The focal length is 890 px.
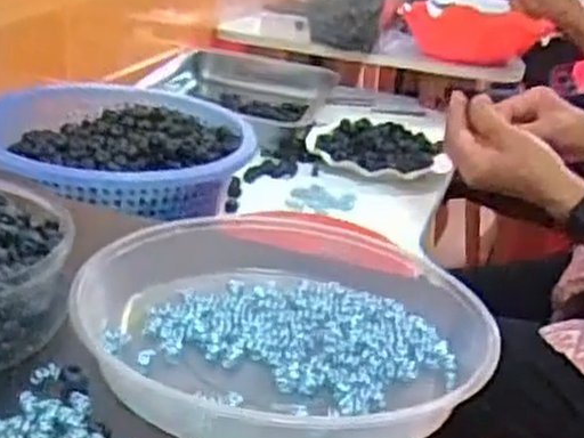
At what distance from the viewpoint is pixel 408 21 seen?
1.548 m

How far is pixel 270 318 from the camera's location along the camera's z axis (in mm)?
545

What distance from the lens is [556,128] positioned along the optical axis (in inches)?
39.17

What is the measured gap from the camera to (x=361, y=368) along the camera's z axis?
1.657ft

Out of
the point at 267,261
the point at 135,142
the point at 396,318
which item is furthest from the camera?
the point at 135,142

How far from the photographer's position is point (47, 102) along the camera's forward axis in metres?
0.962

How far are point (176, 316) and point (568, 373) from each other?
19.98 inches

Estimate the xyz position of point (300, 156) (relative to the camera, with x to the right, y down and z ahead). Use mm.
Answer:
(9, -78, 1149)

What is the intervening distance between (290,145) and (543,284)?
0.363 metres

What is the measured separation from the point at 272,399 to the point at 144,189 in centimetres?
33.8

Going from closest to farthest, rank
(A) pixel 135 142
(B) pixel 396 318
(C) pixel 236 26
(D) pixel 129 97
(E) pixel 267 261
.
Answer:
(B) pixel 396 318
(E) pixel 267 261
(A) pixel 135 142
(D) pixel 129 97
(C) pixel 236 26

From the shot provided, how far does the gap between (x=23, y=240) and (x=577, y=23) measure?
4.337ft

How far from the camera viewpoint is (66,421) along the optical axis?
0.425 meters

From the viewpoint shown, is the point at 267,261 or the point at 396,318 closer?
the point at 396,318

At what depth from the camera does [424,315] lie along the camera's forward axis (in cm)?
55.9

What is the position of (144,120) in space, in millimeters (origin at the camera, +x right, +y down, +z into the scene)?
(-148, -98, 886)

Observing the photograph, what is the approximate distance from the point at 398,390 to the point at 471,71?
1.036 meters

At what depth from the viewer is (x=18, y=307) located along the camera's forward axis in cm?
46.9

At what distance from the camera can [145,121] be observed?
88.3cm

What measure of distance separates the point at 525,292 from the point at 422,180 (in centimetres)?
20.8

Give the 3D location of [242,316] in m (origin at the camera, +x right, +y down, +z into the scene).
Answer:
(-0.031, 0.060, 0.543)

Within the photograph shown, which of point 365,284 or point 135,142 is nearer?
point 365,284

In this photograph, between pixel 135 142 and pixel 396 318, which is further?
pixel 135 142
